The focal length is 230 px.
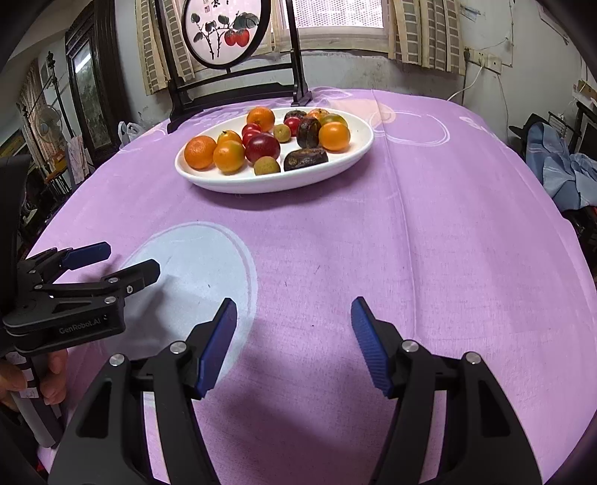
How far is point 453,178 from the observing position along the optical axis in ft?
0.676

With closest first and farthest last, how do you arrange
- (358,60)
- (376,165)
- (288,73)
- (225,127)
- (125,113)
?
(376,165), (225,127), (358,60), (288,73), (125,113)

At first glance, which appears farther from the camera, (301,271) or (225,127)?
(225,127)

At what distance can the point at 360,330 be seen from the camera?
104 millimetres

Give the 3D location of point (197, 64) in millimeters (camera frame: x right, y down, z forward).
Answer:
(-520, -951, 855)

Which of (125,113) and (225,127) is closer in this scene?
(225,127)

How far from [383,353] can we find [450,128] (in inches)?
15.76

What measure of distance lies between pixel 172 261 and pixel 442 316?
0.690 feet

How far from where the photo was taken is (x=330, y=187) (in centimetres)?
22.1

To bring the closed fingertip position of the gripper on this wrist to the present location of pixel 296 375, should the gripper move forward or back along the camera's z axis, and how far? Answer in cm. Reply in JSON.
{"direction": "back", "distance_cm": 1.8}

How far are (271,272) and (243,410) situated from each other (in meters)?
0.095

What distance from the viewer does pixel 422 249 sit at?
0.512 feet

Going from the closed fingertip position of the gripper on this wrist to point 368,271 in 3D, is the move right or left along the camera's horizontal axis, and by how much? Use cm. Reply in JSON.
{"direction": "right", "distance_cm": 4.9}

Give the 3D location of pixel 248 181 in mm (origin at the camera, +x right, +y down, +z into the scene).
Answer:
(-39, -51, 181)

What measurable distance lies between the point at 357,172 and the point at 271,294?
16.1 centimetres

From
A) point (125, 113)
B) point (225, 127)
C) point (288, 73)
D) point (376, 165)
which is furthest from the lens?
point (125, 113)

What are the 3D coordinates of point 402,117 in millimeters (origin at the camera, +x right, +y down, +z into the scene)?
(185, -219, 323)

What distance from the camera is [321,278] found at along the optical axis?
0.503ft

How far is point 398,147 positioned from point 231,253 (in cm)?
24.1

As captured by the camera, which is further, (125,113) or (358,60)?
(125,113)

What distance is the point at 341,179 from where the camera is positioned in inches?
9.01

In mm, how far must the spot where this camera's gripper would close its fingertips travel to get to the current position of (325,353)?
31

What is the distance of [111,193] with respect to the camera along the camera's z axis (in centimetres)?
29.2

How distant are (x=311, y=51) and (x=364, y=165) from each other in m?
0.940

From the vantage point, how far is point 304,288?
149mm

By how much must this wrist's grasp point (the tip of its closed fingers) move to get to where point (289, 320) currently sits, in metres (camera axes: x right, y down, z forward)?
(-0.005, 0.010, 0.006)

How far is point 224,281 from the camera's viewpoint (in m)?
0.161
